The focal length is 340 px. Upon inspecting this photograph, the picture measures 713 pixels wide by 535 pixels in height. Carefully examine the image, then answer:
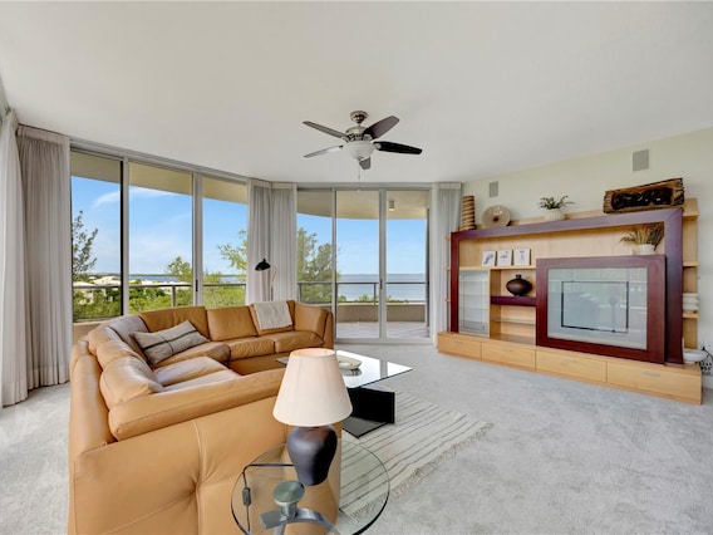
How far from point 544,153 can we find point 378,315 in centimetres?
332

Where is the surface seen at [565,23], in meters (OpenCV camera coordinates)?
(1.22, -1.42, 1.98)

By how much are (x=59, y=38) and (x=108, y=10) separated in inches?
20.9

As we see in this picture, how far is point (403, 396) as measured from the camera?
10.8ft

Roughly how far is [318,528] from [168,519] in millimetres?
485

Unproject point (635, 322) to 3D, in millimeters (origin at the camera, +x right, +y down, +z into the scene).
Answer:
(2917, 570, 3543)

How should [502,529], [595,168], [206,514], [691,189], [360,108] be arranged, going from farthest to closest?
[595,168]
[691,189]
[360,108]
[502,529]
[206,514]

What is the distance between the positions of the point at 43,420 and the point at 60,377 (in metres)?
1.08

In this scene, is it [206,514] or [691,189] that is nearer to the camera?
[206,514]

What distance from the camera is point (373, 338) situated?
573 centimetres

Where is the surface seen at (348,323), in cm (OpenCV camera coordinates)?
(-15, 100, 609)

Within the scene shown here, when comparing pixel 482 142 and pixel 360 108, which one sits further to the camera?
pixel 482 142

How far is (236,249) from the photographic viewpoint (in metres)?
5.43

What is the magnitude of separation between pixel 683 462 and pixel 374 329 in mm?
4204

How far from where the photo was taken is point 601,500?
180cm

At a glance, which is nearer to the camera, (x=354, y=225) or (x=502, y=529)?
(x=502, y=529)

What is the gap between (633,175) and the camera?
3910 millimetres

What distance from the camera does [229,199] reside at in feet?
17.9

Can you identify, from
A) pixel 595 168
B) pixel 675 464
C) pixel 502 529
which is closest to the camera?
pixel 502 529

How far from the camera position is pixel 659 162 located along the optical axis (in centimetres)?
373

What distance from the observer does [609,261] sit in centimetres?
368

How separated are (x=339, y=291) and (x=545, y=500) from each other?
433 centimetres

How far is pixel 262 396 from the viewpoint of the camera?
4.60 ft
